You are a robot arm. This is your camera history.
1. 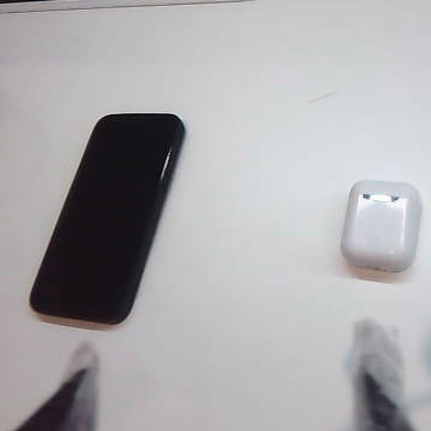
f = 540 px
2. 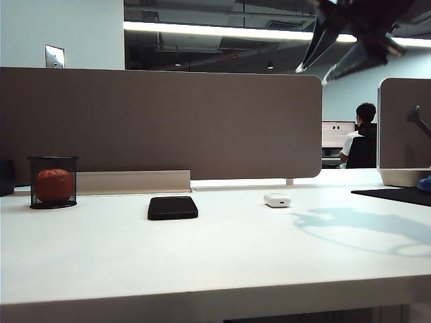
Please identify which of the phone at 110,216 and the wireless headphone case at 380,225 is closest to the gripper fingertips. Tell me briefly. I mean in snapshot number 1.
The wireless headphone case sits closer.
